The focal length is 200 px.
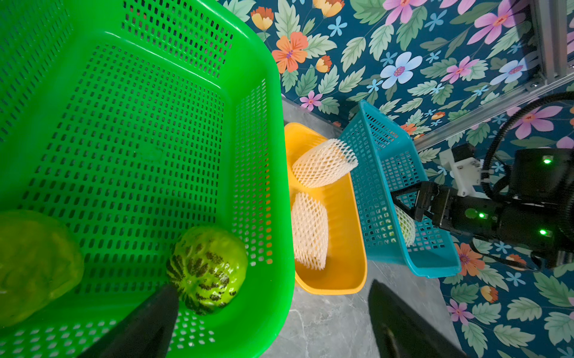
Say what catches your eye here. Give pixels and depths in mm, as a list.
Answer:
- bare custard apple [208, 270]: 168 mm
- table [326, 328]: 304 mm
- green basket [130, 130]: 237 mm
- yellow tray [341, 276]: 315 mm

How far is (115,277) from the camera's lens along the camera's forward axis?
0.603 ft

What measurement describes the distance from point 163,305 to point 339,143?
0.314 meters

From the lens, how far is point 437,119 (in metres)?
0.617

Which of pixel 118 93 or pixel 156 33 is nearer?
pixel 118 93

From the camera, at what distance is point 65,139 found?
198 millimetres

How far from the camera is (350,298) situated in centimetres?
35.6

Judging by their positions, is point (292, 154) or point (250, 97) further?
point (292, 154)

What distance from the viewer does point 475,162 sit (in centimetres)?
33.4

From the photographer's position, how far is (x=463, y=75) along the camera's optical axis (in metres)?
0.483

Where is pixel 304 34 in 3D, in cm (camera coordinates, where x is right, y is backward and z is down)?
(5.2, -37.6, -25.7)

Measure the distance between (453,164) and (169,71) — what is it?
0.493 m

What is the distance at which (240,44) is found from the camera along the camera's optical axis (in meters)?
0.297

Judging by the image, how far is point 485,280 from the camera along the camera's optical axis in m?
0.567

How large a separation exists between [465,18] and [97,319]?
663mm

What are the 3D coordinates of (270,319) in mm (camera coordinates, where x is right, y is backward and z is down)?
(-6, -164, 107)

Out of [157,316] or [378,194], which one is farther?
[378,194]

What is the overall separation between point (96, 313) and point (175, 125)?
20.5 cm
